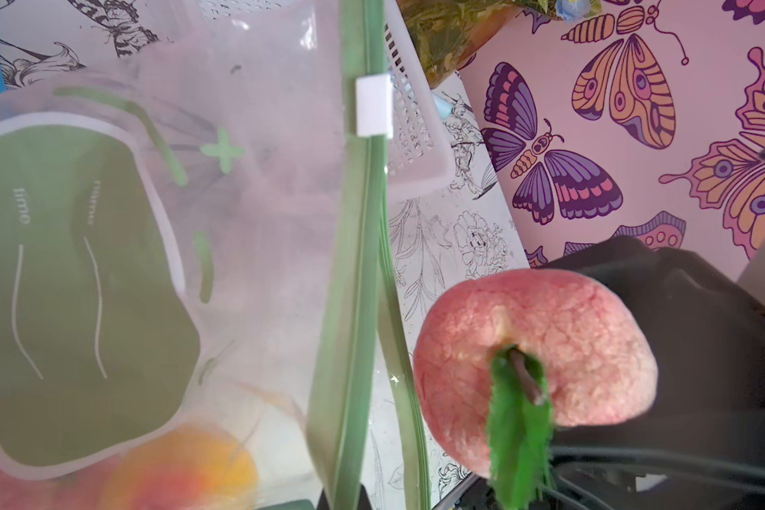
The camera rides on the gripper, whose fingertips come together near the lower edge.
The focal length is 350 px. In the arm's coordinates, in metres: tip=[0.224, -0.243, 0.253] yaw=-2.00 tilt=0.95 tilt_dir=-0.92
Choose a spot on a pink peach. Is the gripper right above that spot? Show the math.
Pink peach: pixel (535, 349)
Where the gripper would land: (184, 458)
Gap right in the picture ~ 0.043 m
Gap up in the picture ~ 0.038 m
Picture right, in the arm's axes = (cos(yaw), sin(yaw)) = (cos(-2.00), sin(-2.00)) = (-0.416, -0.909)
Picture up, in the arm's axes = (-sin(yaw), cos(yaw)) = (0.909, -0.416)
Move = gap right * picture right + gap up * picture up = 0.043 * (-0.416, -0.909) + 0.038 * (0.909, -0.416) = (0.017, -0.055) m
New position = tip + move = (0.224, -0.243) + (0.017, -0.055) = (0.241, -0.298) m
Length of the move = sqrt(0.017**2 + (-0.055)**2) = 0.058 m
Lined up (within 0.02 m)? 0.058 >= 0.02, so no
